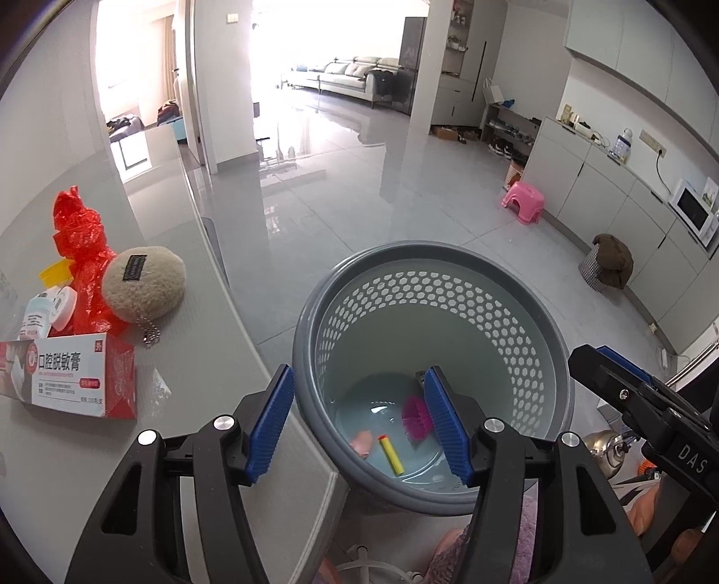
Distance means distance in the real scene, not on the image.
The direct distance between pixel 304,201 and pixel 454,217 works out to 950 mm.
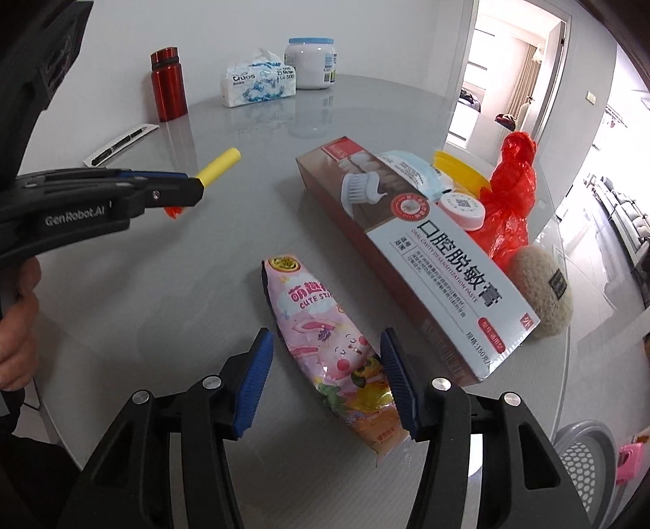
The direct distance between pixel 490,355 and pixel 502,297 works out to 32 mm.
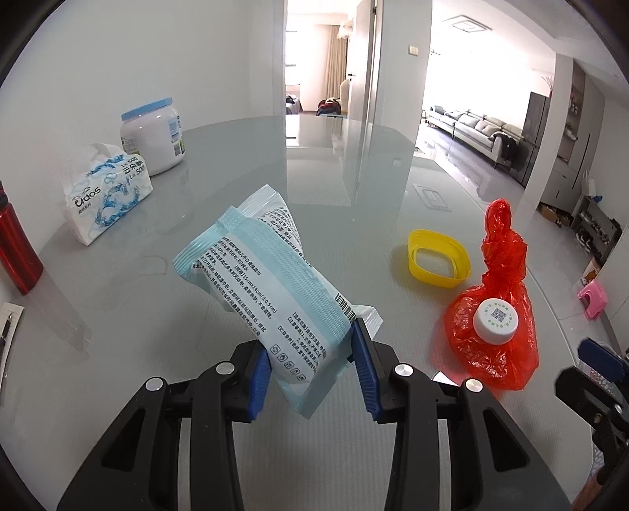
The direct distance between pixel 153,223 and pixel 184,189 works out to 100 mm.
